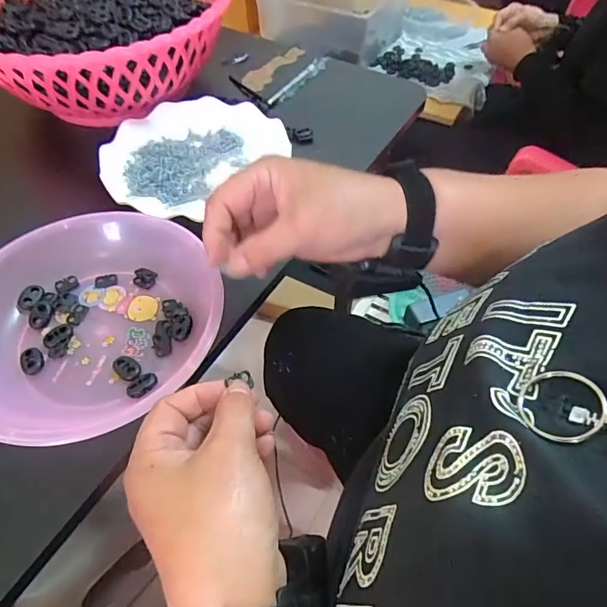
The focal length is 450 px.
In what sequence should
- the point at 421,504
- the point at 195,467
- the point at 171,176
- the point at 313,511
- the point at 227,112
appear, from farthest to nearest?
the point at 313,511
the point at 227,112
the point at 171,176
the point at 195,467
the point at 421,504

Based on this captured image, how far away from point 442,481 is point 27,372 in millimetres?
296

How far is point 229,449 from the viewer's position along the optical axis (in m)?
0.21

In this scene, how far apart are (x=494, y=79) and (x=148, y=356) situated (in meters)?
1.02

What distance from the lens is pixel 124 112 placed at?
18.94 inches

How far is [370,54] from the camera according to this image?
3.394 ft

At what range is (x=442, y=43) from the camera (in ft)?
3.65

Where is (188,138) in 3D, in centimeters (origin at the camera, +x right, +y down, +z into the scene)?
(-12.5, -17.8, 48.3)

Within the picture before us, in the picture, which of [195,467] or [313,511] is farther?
[313,511]

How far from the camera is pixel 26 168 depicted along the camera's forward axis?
0.65m

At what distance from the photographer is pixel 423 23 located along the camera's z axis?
3.748 ft

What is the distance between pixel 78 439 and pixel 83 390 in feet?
0.19

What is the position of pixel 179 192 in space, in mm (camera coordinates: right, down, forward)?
(-119, -107, 430)

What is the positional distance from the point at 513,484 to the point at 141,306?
0.30 meters

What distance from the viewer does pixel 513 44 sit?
3.118 feet

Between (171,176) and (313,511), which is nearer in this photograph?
(171,176)

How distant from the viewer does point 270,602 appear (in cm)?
18.1

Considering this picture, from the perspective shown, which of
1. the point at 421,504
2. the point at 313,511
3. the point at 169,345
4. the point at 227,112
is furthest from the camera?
the point at 313,511

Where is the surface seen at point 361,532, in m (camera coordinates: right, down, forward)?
(0.026, 0.104, 0.202)

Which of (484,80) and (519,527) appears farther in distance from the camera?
(484,80)

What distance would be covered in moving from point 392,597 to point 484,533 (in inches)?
1.66

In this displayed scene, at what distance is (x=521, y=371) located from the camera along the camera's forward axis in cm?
18.5

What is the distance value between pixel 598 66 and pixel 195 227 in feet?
2.42
